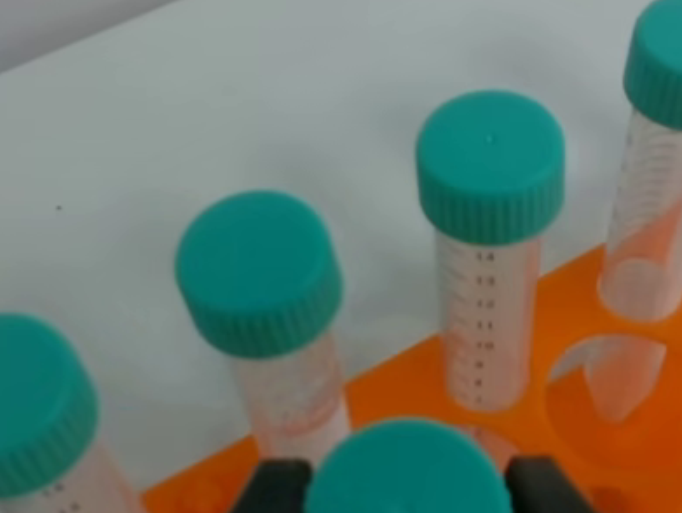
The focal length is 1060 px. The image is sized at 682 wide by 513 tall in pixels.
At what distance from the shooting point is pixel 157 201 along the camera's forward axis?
0.298 meters

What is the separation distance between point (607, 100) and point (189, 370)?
5.69 inches

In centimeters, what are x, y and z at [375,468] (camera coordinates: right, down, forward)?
(0.3, 2.1, 10.5)

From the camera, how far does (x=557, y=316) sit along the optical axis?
0.655 feet

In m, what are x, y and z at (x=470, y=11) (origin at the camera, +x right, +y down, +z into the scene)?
(0.041, -0.078, 0.338)

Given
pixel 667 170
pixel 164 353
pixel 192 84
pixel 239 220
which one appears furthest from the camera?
pixel 192 84

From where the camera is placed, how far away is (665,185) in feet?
0.558

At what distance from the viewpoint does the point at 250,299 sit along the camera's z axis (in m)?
0.129

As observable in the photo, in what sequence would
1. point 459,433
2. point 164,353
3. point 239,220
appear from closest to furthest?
point 459,433
point 239,220
point 164,353

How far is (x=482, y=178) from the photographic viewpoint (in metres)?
0.138

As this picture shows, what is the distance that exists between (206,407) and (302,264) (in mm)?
139

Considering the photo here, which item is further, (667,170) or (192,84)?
(192,84)

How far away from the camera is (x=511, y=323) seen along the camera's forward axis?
0.548ft

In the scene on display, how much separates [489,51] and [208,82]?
0.086m

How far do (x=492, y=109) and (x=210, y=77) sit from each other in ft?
0.635

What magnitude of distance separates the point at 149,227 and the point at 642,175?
0.520 feet

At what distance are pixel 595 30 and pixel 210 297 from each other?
0.763ft

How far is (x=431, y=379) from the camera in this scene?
193 mm

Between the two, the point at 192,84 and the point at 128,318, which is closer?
the point at 128,318

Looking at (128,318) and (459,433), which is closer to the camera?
(459,433)

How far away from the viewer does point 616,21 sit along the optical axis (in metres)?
0.331

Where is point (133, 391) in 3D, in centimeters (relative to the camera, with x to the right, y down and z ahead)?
(-5.1, 3.3, 26.4)

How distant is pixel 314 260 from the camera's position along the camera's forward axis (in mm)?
132
